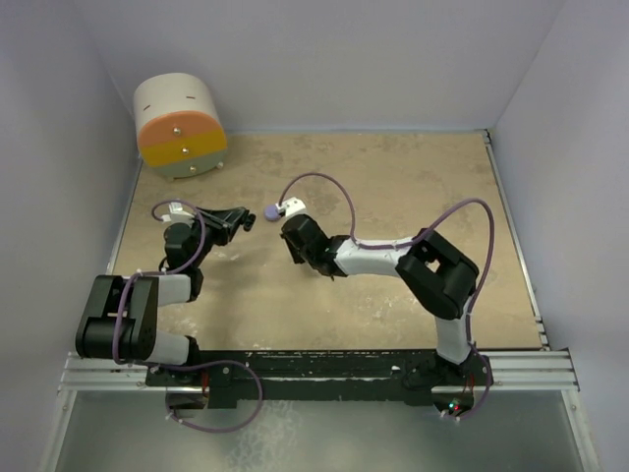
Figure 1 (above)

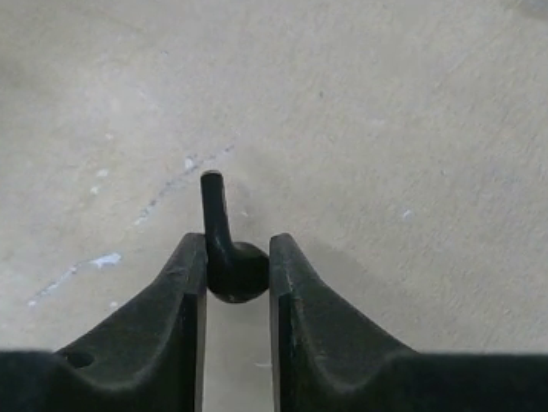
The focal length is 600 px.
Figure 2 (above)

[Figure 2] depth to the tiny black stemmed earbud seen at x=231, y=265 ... 0.142 m
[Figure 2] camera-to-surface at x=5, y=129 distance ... 0.168 m
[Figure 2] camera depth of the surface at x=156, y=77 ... 0.169 m
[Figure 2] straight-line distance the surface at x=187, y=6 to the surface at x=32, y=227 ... 0.077 m
